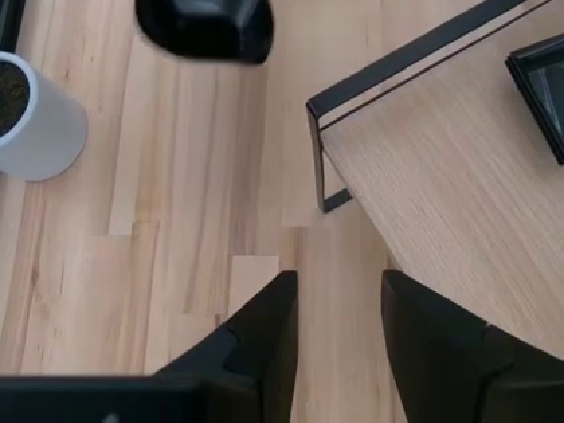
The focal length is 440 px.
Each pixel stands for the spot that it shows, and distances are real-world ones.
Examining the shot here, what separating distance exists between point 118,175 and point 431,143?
0.994 ft

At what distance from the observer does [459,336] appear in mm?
67

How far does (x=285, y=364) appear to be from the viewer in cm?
8.1

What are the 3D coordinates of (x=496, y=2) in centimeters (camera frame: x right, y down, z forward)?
(10.7, -10.5, 21.2)

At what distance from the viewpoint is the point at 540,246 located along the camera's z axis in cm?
21.0

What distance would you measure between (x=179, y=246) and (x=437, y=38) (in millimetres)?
276

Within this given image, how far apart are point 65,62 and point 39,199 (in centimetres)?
14.9

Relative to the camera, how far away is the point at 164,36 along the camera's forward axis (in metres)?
0.27

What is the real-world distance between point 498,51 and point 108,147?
1.148ft

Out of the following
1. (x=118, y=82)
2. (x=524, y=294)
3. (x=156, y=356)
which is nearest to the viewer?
(x=524, y=294)

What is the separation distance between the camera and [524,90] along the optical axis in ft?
0.72

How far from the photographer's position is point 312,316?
36.3 cm

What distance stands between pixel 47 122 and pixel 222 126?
150 mm

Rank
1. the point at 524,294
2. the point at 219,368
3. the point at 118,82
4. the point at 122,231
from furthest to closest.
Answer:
the point at 118,82 > the point at 122,231 > the point at 524,294 > the point at 219,368

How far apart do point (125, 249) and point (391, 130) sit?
0.27 metres

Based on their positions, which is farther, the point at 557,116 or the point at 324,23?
the point at 324,23

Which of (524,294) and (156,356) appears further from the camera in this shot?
(156,356)

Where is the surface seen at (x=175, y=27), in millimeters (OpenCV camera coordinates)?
(-64, -111, 267)

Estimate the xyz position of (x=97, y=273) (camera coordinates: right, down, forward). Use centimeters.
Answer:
(-16.7, 5.6, 40.1)

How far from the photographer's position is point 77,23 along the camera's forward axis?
475 mm

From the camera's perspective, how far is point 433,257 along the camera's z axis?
0.22 metres

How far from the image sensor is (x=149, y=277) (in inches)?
15.44

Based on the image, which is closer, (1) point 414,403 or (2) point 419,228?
(1) point 414,403
